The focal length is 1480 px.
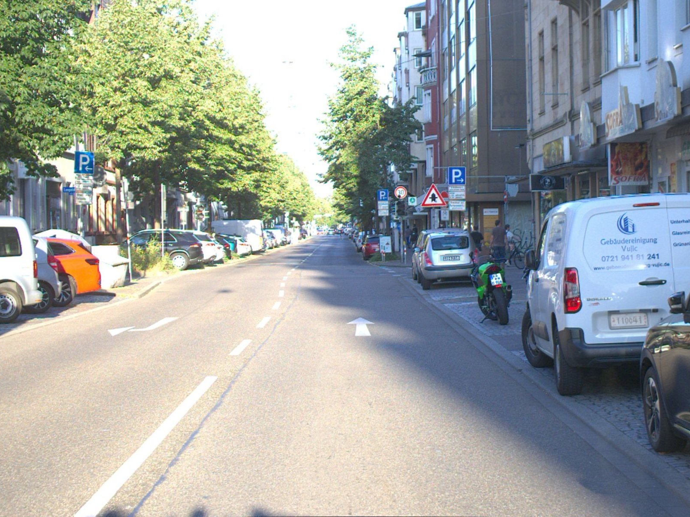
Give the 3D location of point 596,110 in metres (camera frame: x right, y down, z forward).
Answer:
(6.76, -3.95, 39.72)

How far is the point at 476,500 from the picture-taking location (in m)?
8.67

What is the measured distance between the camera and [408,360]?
18105 millimetres

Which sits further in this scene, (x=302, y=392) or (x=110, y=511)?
(x=302, y=392)

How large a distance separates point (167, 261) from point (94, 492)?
4810cm

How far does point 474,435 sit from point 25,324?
1530 cm

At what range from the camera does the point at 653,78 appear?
1228 inches

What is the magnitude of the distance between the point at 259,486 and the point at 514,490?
156 centimetres

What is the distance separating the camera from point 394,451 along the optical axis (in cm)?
1055

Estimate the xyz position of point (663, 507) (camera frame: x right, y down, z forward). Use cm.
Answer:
(183, 142, 847)

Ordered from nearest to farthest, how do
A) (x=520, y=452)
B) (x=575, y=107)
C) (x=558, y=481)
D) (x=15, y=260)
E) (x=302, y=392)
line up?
(x=558, y=481), (x=520, y=452), (x=302, y=392), (x=15, y=260), (x=575, y=107)

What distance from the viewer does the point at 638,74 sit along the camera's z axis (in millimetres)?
31421

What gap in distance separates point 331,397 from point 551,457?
408cm

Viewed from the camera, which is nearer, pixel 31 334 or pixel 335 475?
pixel 335 475

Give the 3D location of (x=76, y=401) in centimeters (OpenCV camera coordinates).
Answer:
(-246, 131, 1357)

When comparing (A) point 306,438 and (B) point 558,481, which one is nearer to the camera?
(B) point 558,481

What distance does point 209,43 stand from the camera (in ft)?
228

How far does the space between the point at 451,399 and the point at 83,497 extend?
19.0 feet

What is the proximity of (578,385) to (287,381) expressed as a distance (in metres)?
3.44

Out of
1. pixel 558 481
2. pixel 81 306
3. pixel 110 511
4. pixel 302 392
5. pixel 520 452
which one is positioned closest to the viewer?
pixel 110 511

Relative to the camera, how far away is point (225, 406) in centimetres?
1326

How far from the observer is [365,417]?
12.5 m

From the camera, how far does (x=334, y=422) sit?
12.2 meters
